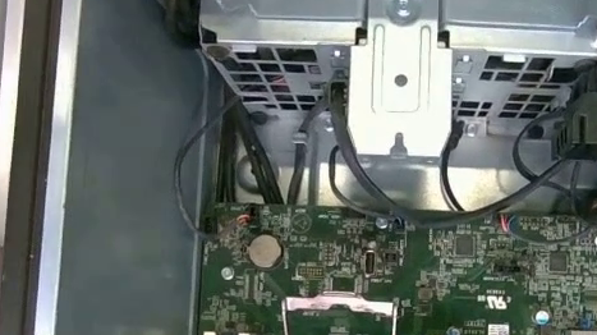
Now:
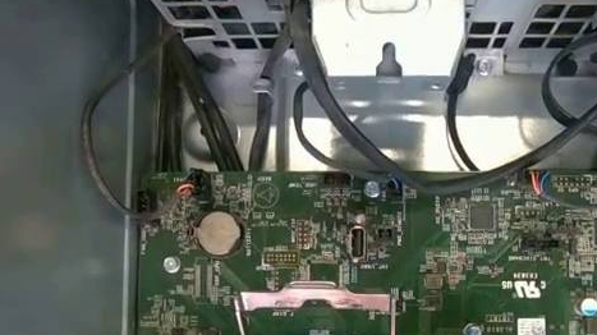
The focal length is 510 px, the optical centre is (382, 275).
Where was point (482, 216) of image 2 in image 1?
[464, 246]
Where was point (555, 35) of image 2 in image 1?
[524, 111]
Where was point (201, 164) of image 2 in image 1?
[250, 196]
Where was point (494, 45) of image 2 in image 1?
[478, 115]
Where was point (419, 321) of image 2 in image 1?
[414, 323]
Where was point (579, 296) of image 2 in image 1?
[535, 308]
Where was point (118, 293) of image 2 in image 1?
[188, 293]
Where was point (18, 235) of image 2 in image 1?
[139, 253]
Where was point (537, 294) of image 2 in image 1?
[504, 306]
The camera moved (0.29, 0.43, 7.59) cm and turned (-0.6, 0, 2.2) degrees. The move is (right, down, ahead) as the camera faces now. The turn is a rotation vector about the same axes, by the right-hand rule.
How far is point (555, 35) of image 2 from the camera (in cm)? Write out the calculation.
Match in image 1: (524, 111)
Lens distortion: small
Corrected for the turn = (524, 111) rotated by (0.6, 0, -2.2) degrees = (518, 100)
Parallax in y = 100 - 35 = 65 px
Pixels from centre = 100 - 275 = -175 px
Depth = (focal length * move down - pixels from centre * move ahead) / parallax = (510 * 0.43 - (-175) * 7.59) / 65 = (219.3 - (-1328.25)) / 65 = 1547.55 / 65 = 23.8 cm
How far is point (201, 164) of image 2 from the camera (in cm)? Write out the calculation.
Match in image 1: (250, 196)
Lens distortion: small
Corrected for the turn = (250, 196) rotated by (0.6, 0, -2.2) degrees = (247, 196)
Parallax in x = 247 - 201 = 46 px
Pixels from centre = 247 - 382 = -135 px
Depth = (focal length * move right - pixels from centre * move ahead) / parallax = (510 * 0.29 - (-135) * 7.59) / 46 = (147.9 - (-1024.65)) / 46 = 1172.55 / 46 = 25.5 cm
